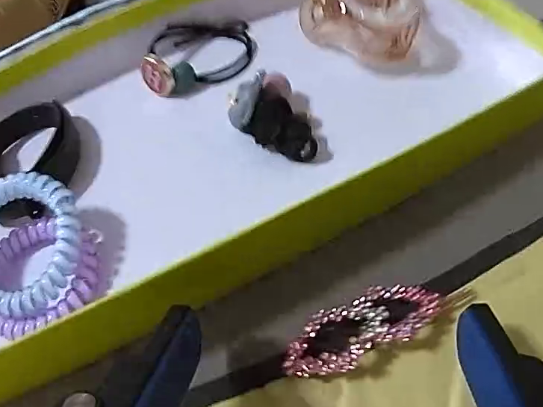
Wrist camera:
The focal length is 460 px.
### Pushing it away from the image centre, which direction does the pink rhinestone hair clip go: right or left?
right

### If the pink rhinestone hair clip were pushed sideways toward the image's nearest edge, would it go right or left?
right

